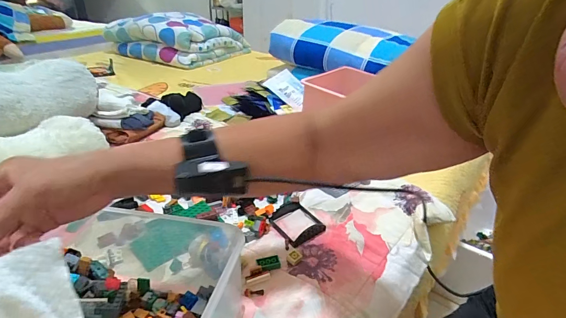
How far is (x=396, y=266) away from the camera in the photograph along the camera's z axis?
1.512ft

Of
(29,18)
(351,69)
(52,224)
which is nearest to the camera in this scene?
(52,224)

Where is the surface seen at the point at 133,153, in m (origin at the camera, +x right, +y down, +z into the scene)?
(-0.143, -0.005, 0.316)

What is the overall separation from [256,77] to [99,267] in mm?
1277

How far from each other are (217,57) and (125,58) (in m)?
0.419

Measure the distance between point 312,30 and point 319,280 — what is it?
846 mm

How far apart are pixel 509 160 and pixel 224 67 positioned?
1.403m

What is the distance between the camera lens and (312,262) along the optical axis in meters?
0.453

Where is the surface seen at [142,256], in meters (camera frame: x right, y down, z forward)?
(-0.203, 0.140, 0.474)

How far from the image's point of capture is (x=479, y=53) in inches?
8.36

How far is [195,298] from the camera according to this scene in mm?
386

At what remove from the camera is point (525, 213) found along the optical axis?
227mm

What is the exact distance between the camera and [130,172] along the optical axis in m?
0.314

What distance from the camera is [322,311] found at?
0.387m

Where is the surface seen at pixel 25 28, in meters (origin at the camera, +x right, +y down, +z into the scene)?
(-1.496, -0.760, 1.916)

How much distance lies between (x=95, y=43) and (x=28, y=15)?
36.4cm

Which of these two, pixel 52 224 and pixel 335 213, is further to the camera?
pixel 335 213

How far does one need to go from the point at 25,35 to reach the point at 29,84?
1.561 m

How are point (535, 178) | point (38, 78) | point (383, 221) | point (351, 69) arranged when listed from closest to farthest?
1. point (535, 178)
2. point (383, 221)
3. point (38, 78)
4. point (351, 69)

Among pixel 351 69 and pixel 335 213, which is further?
pixel 351 69

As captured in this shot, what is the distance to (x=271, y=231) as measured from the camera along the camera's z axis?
514 millimetres

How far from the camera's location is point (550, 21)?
183 millimetres

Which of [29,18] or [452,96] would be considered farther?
[29,18]
